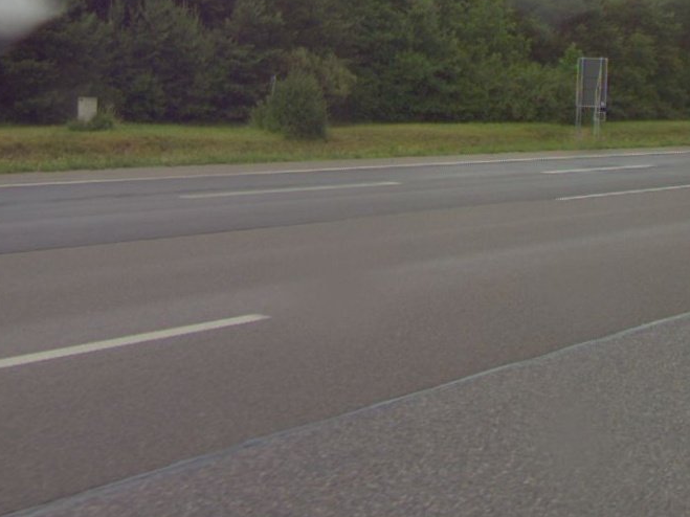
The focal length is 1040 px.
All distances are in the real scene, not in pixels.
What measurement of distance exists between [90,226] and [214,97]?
1315 inches

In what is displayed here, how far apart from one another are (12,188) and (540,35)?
53837 millimetres

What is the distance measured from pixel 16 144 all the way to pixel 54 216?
52.6 feet

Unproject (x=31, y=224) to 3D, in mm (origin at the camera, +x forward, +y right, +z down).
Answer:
(12188, -3740, -348)

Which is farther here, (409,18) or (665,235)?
(409,18)

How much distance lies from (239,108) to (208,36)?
323cm

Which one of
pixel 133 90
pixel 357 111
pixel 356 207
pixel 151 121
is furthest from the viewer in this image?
pixel 357 111

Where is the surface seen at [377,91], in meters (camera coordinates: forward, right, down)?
(54.66, 1.66, -8.27)

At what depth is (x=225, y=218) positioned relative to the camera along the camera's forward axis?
13.6 metres

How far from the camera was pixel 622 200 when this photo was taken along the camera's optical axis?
58.5 ft

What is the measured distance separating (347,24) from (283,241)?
132ft

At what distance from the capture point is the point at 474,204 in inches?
648

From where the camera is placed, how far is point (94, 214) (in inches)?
528

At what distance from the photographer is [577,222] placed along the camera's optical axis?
1420 centimetres

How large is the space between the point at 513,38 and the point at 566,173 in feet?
126

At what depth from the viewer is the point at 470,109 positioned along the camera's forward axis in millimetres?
56283

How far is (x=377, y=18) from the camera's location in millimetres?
56519

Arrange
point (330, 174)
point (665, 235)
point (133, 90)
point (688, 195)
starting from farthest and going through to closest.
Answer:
point (133, 90) > point (330, 174) > point (688, 195) > point (665, 235)

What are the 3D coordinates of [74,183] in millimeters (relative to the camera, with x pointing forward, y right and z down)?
(18823, -4960, -1266)

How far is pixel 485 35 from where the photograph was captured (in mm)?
60121

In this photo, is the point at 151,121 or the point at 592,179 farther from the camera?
the point at 151,121

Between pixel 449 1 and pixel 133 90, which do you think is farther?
pixel 449 1

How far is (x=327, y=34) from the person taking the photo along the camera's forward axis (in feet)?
163
